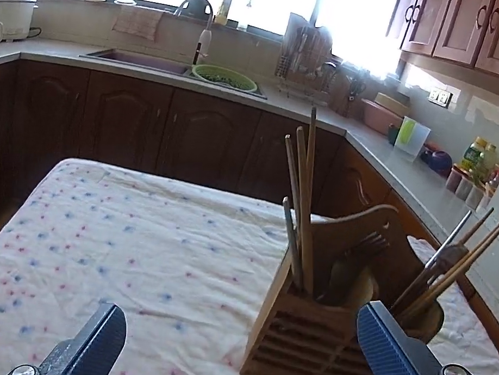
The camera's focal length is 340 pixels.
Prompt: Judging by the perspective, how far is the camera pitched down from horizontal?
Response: 25°

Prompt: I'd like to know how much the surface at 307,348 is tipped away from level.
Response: 89°

